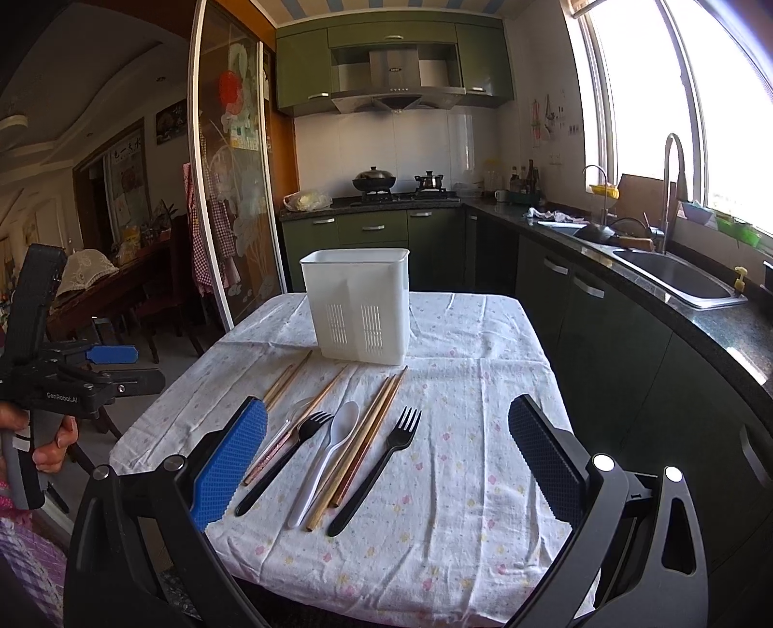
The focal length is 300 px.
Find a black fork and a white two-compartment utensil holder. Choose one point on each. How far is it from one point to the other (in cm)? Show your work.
Black fork: at (401, 437), depth ≈ 30.6 cm
White two-compartment utensil holder: at (358, 289), depth ≈ 38.6 cm
Offset across the image ≈ 17.6 cm
Depth offset = 38.6 − 30.6 = 8.0 cm
Straight-line distance = √(offset across the image² + depth offset²) = √(17.6² + 8.0²) = 19.3 cm
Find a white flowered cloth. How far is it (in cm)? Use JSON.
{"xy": [454, 535], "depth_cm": 20.0}
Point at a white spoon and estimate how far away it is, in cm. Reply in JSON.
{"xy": [342, 426], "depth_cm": 33.0}
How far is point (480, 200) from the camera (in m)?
1.957
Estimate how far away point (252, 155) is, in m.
1.492
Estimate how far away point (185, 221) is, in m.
1.458
